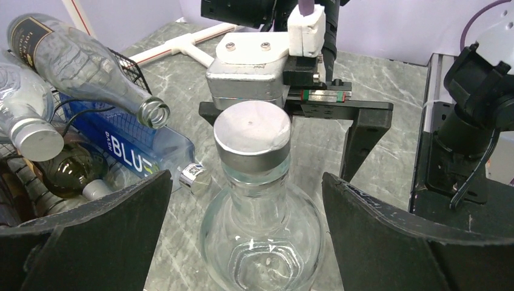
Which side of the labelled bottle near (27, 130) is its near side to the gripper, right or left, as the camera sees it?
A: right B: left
A: right
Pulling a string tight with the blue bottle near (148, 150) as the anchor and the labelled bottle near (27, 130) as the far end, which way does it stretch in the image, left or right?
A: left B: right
A: left
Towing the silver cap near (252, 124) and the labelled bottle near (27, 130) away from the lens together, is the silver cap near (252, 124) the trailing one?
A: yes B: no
A: yes
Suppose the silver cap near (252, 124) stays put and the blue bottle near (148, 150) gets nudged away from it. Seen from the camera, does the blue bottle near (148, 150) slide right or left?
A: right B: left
B: left
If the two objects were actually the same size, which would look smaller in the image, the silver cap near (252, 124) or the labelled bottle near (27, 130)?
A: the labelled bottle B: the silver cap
A: the labelled bottle
